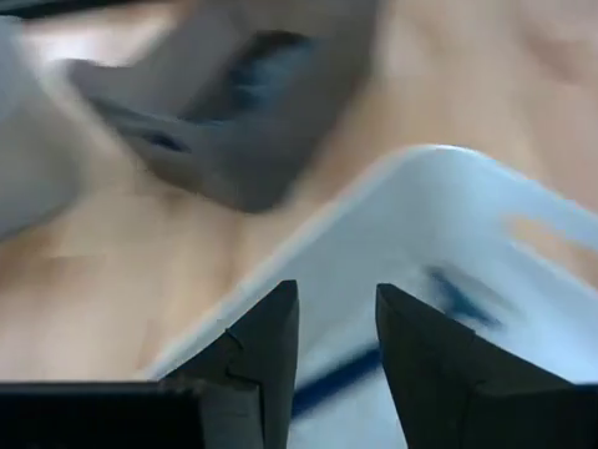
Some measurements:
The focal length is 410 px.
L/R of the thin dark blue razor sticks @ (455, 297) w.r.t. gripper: right
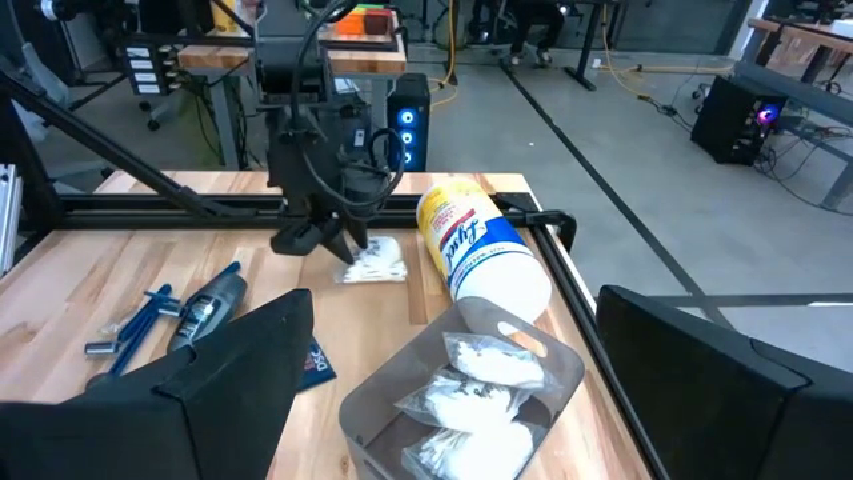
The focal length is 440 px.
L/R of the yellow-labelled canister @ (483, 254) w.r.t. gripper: right
